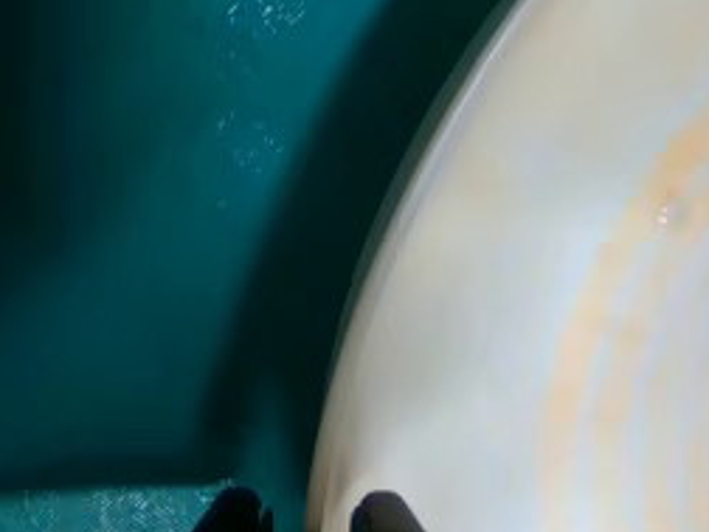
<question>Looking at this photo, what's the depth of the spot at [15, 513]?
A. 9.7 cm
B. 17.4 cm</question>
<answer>A</answer>
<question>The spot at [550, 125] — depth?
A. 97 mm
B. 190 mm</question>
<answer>A</answer>
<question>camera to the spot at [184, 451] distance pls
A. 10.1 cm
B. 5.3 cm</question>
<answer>A</answer>
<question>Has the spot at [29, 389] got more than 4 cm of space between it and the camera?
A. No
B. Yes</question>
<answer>B</answer>
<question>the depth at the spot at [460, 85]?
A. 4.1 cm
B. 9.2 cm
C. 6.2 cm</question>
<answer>B</answer>
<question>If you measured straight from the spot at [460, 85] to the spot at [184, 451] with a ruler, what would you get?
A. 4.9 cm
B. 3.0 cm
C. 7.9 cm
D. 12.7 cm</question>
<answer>A</answer>
